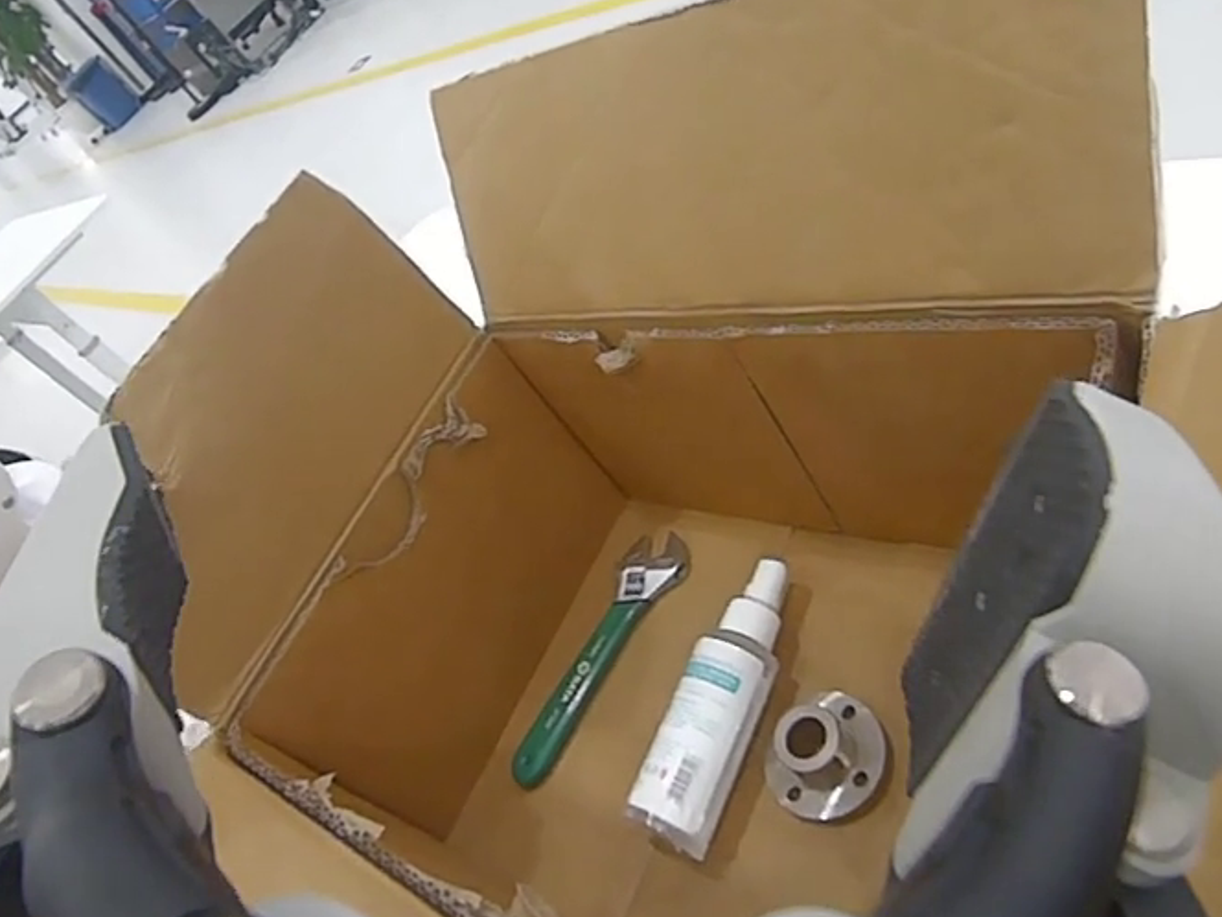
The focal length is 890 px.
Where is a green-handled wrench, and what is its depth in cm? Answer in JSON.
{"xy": [646, 573], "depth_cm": 48.5}
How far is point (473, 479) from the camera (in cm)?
45.1
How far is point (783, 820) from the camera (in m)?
0.371
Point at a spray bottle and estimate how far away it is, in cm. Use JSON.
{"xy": [694, 755], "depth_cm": 37.4}
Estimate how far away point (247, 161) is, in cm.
384.6
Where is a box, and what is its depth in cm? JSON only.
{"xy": [794, 243], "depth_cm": 32.8}
